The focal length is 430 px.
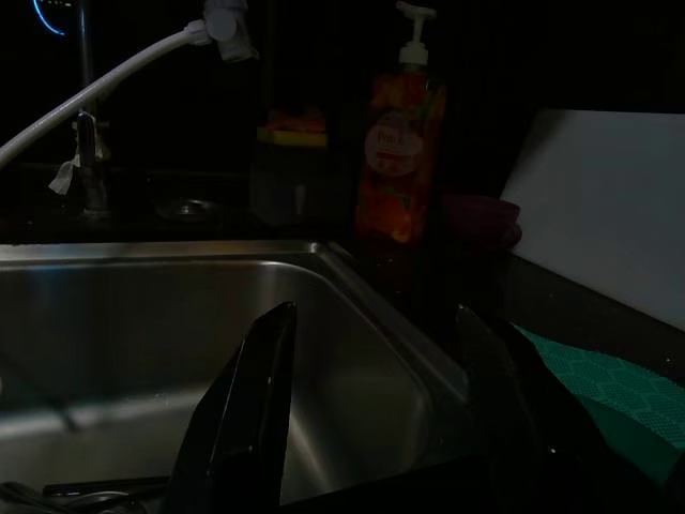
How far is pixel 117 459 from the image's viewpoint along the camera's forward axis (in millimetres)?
465

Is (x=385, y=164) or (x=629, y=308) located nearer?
(x=629, y=308)

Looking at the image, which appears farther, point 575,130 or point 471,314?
point 575,130

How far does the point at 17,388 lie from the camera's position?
47.6 centimetres

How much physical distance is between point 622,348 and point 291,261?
1.171ft

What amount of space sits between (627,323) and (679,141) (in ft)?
0.659

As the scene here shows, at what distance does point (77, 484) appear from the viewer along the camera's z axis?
42.1 cm

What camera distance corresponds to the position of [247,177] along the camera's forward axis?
2.028 feet

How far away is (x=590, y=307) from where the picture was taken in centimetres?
43.9

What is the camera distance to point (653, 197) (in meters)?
0.457

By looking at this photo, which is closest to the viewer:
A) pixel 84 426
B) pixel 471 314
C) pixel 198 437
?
pixel 198 437

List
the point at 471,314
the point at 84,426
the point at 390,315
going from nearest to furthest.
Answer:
the point at 471,314 < the point at 390,315 < the point at 84,426

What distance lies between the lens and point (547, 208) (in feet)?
1.809

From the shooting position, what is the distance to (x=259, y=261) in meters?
0.538

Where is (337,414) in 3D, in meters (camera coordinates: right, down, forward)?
(-0.002, 0.179, 0.461)

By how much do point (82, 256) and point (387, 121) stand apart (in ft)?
1.238

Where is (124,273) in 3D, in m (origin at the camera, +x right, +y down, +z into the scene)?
(-0.240, 0.029, 0.483)

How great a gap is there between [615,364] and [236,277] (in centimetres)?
39.6

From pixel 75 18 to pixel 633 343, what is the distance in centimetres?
61.7

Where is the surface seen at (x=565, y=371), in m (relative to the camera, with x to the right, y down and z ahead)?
(0.155, 0.085, 0.296)

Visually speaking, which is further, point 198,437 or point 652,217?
point 652,217

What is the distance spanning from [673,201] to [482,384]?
0.473 meters

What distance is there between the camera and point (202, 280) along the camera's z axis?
517 millimetres
